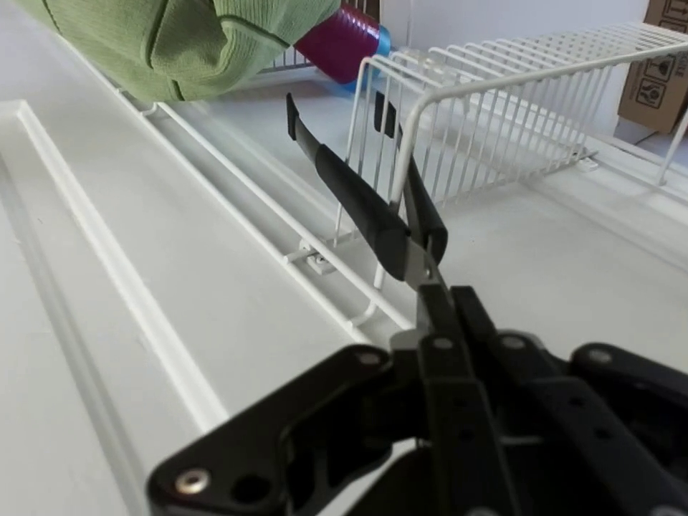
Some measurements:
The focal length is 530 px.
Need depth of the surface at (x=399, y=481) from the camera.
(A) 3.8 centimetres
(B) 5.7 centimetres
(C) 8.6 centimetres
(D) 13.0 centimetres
C
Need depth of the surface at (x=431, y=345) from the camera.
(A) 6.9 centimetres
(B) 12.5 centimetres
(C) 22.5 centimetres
B
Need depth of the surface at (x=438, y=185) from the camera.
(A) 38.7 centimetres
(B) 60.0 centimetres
A
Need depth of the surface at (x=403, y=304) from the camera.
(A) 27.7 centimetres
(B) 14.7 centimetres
A
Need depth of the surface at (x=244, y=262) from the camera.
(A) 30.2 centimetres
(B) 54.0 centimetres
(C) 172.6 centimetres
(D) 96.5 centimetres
A
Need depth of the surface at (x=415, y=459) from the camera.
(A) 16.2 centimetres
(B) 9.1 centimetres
B
